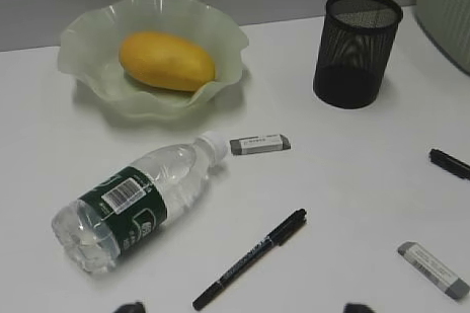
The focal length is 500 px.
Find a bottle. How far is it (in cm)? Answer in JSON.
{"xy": [153, 190], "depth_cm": 41.4}
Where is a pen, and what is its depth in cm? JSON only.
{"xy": [277, 238], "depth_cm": 43.8}
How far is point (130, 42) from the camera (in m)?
0.561
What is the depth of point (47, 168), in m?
0.498
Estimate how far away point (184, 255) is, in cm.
43.2
